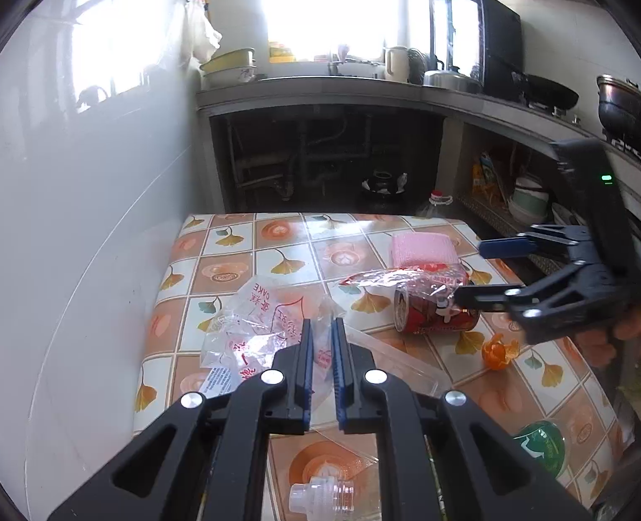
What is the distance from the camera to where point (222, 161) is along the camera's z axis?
44.18 inches

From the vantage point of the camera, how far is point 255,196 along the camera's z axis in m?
1.555

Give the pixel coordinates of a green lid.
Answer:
[542,447]

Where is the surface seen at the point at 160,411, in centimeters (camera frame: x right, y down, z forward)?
(-16.3, 15.3, 19.2)

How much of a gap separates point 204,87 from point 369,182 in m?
0.897

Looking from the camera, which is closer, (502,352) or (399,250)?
(502,352)

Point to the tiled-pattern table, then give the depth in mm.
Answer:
(243, 252), 420 mm

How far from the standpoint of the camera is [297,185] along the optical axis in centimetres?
149.1

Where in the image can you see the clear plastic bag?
[251,319]

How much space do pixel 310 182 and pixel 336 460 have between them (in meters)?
1.414

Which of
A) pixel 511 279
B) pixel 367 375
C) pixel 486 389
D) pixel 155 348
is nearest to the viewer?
pixel 367 375

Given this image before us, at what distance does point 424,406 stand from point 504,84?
122.7 cm

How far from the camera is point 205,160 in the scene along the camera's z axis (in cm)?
94.9

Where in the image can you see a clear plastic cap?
[318,496]

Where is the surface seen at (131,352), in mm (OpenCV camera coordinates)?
(-255, 123, 263)

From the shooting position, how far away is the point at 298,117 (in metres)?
1.028

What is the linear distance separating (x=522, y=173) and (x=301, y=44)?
143.0 centimetres

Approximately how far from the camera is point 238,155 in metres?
1.385

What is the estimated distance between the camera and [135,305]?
12.04 inches

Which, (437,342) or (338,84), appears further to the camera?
(338,84)

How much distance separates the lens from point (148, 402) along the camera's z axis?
19.9cm
